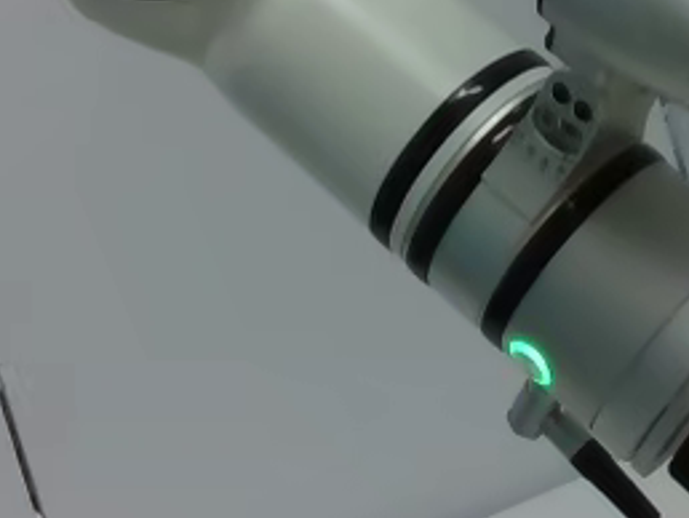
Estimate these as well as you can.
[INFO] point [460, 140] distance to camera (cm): 38.4
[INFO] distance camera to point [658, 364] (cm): 36.4
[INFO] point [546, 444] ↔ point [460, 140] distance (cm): 55.4
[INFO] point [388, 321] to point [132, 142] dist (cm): 17.0
